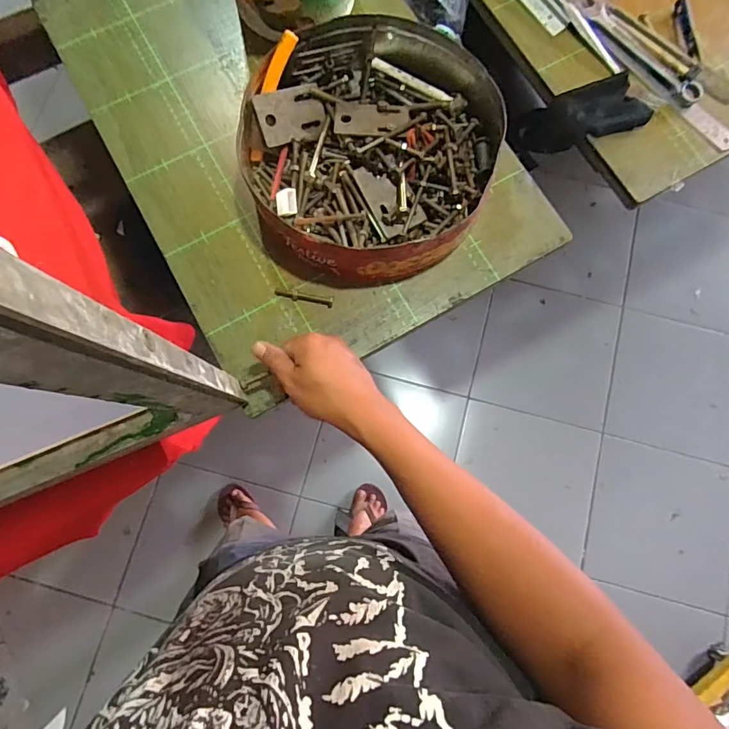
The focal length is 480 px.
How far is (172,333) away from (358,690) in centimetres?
53.7

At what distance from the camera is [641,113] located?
545 mm

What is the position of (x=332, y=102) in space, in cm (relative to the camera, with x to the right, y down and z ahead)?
(-3.4, -28.4, 51.5)

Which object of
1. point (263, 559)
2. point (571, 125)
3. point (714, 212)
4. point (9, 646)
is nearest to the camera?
point (263, 559)

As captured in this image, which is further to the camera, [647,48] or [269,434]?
[269,434]

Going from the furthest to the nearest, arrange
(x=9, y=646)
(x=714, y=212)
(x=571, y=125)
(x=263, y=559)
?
(x=714, y=212) > (x=9, y=646) > (x=571, y=125) > (x=263, y=559)

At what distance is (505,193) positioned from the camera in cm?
53.2

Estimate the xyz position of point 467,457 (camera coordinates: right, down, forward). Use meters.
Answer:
(0.299, 0.268, 1.378)

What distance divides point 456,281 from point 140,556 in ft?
4.042

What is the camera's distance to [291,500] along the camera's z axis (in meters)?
1.341

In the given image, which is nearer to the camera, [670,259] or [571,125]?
[571,125]

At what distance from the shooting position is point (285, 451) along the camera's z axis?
53.54 inches

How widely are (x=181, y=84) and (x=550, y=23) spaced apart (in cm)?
44.7

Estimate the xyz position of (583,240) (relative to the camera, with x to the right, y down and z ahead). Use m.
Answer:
(0.670, -0.378, 1.455)

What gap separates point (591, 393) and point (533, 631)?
124.1 cm

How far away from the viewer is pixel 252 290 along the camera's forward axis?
507 mm

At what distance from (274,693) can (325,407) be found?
0.697 ft

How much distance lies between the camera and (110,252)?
1.211m

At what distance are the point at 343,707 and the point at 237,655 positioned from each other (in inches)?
2.56

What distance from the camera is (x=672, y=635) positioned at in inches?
51.33

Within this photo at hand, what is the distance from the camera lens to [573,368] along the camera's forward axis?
1445mm

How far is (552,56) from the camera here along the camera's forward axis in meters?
0.572

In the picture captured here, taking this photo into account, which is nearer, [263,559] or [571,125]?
[263,559]
